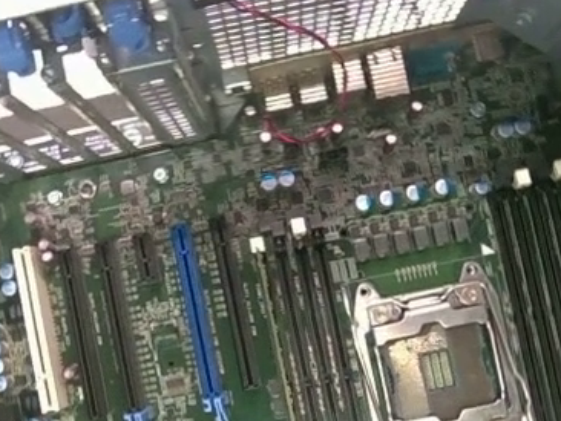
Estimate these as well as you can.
Operator: Measure pixel (x=337, y=192) to pixel (x=549, y=124), straight line. I need it in centimeters. Tell me briefly.
Robot: roughly 11.7 cm
Operator: What's the length of the vector from pixel (x=360, y=343) to pixel (x=471, y=337) (centimeters)? Tell me briefly.
Robot: Around 5.7 cm, point to point.
Operator: Tell me if pixel (x=325, y=6) is nearer to the camera than 60 cm. Write 1 for yes and 0 for no.
Robot: 1
Operator: Could you work out the distance between pixel (x=544, y=271) and pixel (x=333, y=348) (centimeters)? Tell me briefly.
Robot: Estimated: 11.6 cm.
